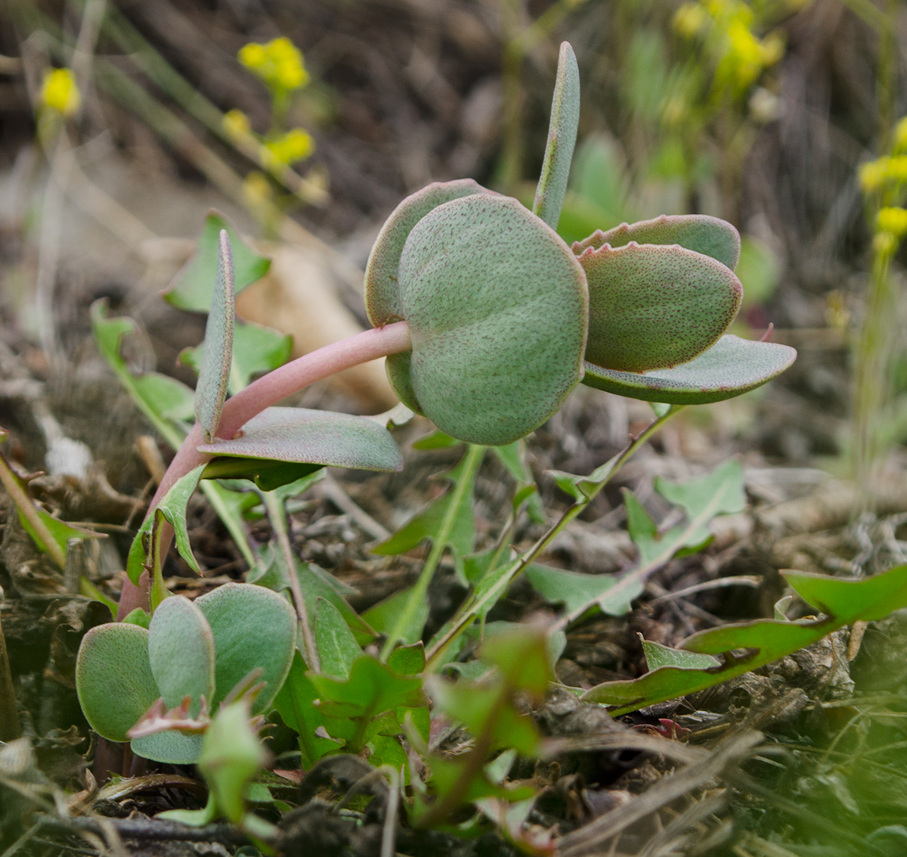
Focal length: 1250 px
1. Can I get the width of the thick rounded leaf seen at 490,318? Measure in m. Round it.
about 0.04 m
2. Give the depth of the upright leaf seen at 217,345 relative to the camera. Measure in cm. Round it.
about 20 cm
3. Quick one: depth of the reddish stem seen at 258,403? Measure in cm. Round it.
about 21 cm
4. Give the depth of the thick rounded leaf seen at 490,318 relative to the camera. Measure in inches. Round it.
about 8 in
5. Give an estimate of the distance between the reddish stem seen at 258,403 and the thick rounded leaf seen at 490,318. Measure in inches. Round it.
about 2 in
